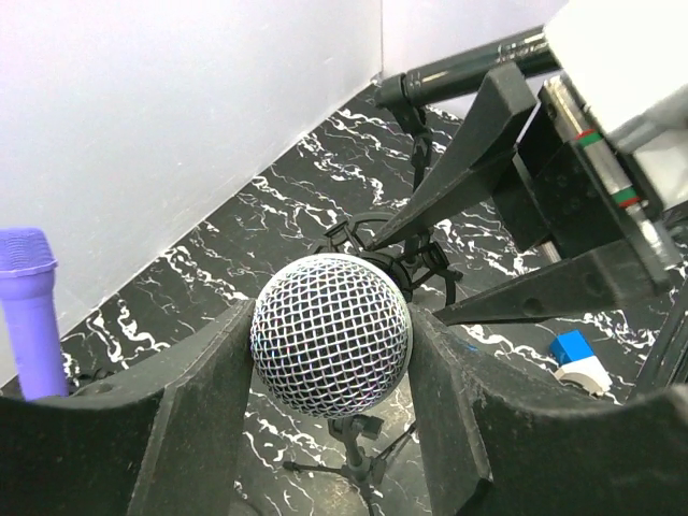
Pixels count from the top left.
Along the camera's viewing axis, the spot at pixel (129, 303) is 0.697 m out.
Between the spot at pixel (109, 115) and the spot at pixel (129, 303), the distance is 0.300 m.
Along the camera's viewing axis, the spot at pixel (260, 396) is 0.069 m out.
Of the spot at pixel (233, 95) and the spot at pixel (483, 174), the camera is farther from the spot at pixel (233, 95).
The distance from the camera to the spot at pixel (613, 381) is 0.557 m.
